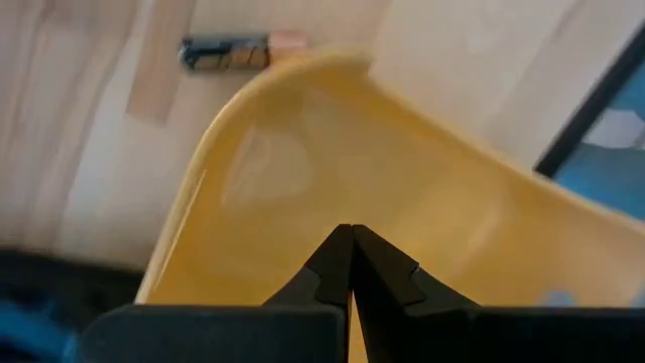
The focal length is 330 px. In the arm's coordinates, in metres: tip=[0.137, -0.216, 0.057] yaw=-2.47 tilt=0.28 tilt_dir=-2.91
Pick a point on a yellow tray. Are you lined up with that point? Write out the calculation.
Yellow tray: at (301, 172)
Where the gripper would land: (310, 161)
Gap right in the picture ≈ -0.004 m
Gap up in the picture ≈ -0.005 m
Picture right, in the arm's axes = (cos(yaw), sin(yaw)) = (cos(-2.47), sin(-2.47)) = (-0.783, -0.622)
Picture up, in the arm's axes = (-sin(yaw), cos(yaw)) = (0.622, -0.783)
Move = gap right × picture right + gap up × picture up = -0.004 × (-0.783, -0.622) + (-0.005) × (0.622, -0.783) = (0.000, 0.006) m
Goal = tip + move = (0.137, -0.216) + (0.000, 0.006) = (0.137, -0.210) m
Length of the move = √(0.000² + 0.006²) = 0.006 m
Lined up (within 0.02 m)? 0.006 < 0.02, so yes
